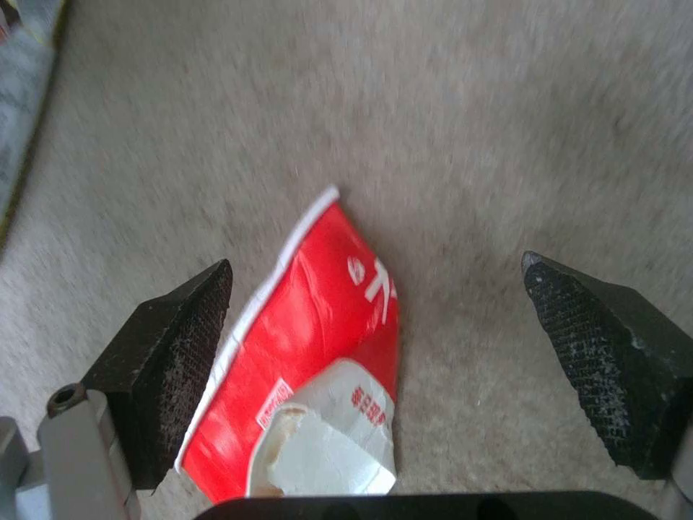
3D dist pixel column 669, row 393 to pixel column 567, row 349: 3.2 cm
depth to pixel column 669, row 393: 6.8 cm
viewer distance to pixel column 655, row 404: 7.1 cm
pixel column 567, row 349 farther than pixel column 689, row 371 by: 3.2 cm
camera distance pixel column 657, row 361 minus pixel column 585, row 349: -2.2 cm
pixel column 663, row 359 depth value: 7.1 cm
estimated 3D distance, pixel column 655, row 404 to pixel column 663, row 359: 0.7 cm
